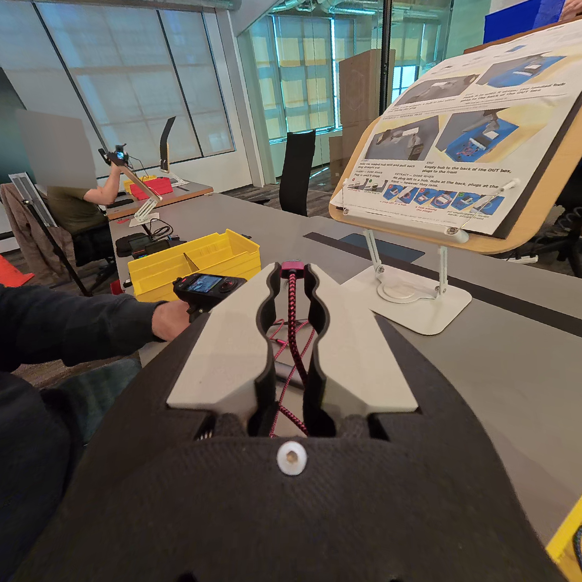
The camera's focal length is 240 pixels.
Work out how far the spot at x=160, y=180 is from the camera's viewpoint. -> Its depth is about 1.997 metres.
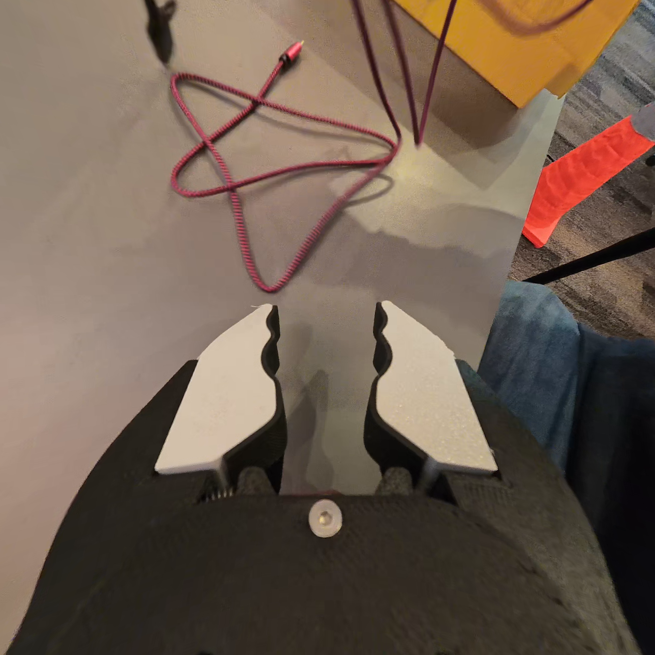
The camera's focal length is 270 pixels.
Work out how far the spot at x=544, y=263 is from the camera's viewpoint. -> Its depth is about 1.246 metres.
